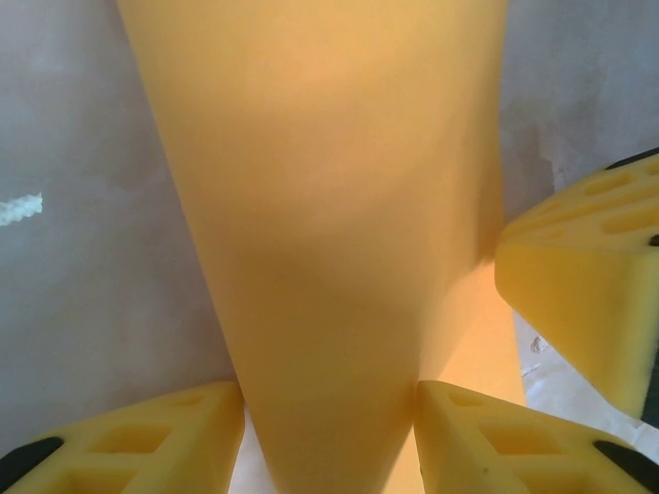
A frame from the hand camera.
Work out how much farther pixel (355, 456) lies from the camera than pixel (62, 342) does. Measure in millimetres. A rough figure will do. Digits only.
Answer:
24
From pixel (62, 342), how far is pixel (355, 456) (millimetres)? A rough figure will do. Digits only.
Answer:
71
Less than 99mm between the lens and pixel (235, 183)?
Answer:
Yes.
Which of pixel (335, 271) and pixel (603, 439) is at the greater distance from the camera?
Answer:
pixel (335, 271)
Pixel (235, 183) is how far from pixel (335, 271) (millimetres)? A rough figure will do. Digits only.
Answer:
29
Measure pixel (302, 239) to pixel (207, 242), straight line. Measure in millimetres. A rough figure will do. Digits only.
Answer:
19
please estimate depth for pixel (207, 242)
Measure in millimetres. A rough figure will do. Digits only.
Answer:
80
If I'm looking through this camera, how far away is pixel (302, 239) (millimetres)? A rough figure will do. Digits only.
Answer:
86
